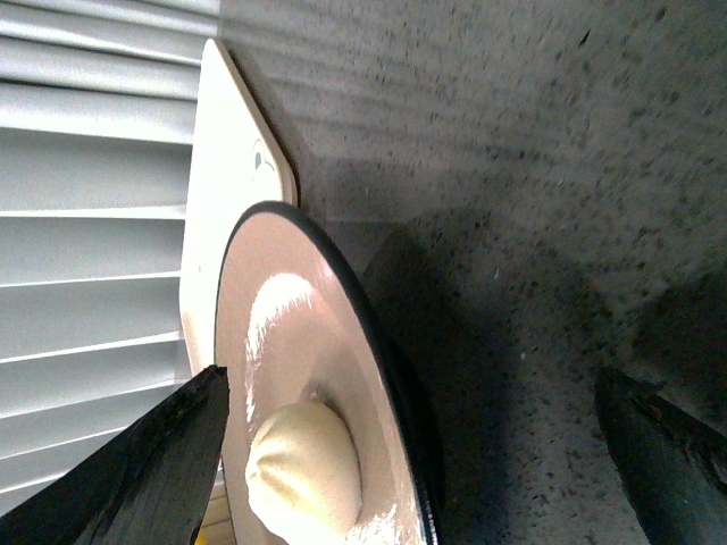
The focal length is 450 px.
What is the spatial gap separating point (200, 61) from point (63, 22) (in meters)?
0.12

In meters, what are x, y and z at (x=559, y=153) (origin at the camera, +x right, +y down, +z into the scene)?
(0.053, -0.033, 0.121)

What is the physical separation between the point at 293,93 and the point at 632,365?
0.24m

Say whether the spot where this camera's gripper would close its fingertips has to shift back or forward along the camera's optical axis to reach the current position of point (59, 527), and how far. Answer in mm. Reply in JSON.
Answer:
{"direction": "back", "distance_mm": 44}

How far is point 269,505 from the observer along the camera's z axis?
0.17 m

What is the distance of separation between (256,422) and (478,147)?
0.20 metres

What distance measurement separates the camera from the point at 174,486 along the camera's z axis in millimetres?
77

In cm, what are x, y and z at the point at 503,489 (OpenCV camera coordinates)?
(4.5, 6.9, 14.6)

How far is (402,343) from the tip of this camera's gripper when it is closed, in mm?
92

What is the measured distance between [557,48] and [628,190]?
0.04 meters

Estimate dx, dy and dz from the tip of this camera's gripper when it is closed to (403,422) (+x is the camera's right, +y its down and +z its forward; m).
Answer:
(0.002, 0.011, 0.005)

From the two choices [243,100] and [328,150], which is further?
[243,100]

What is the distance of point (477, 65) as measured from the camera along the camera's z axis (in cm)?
14.5

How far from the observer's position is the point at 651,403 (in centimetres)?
8.5

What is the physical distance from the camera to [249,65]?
355 millimetres

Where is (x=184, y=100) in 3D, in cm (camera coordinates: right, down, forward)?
(-19.8, -19.6, 49.5)

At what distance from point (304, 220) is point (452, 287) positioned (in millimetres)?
57

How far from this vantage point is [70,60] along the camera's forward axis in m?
0.42

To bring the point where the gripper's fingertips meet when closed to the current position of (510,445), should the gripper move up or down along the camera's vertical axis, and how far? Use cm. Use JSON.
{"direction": "down", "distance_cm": 3.0}

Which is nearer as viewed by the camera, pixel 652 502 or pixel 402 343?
pixel 652 502

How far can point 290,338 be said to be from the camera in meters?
0.23

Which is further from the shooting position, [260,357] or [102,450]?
[260,357]

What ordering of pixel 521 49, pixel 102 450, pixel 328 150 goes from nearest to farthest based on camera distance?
pixel 102 450
pixel 521 49
pixel 328 150

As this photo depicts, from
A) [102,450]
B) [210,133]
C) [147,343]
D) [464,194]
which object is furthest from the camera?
[147,343]

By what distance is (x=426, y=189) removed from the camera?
6.76 inches

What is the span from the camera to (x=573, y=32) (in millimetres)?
115

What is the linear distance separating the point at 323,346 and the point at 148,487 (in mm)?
138
